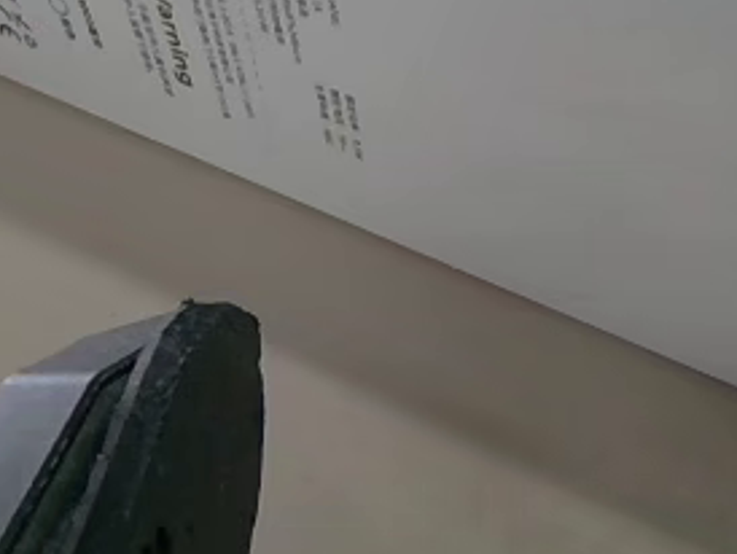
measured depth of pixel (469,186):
7.2 inches.
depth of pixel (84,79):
9.3 inches.
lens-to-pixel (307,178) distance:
8.3 inches.
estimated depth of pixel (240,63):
7.9 inches.
